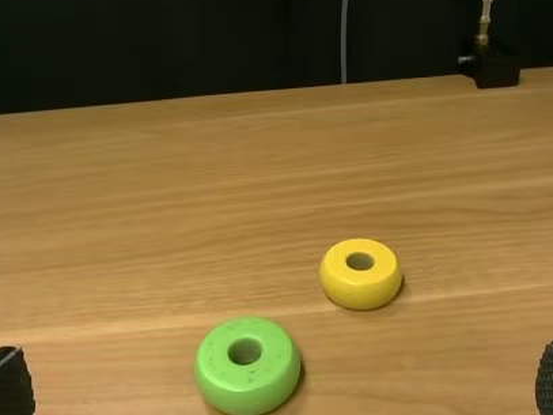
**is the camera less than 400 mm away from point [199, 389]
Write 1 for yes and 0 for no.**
1

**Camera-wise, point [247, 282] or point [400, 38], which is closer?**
Point [247, 282]

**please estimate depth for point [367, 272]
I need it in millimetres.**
308 mm

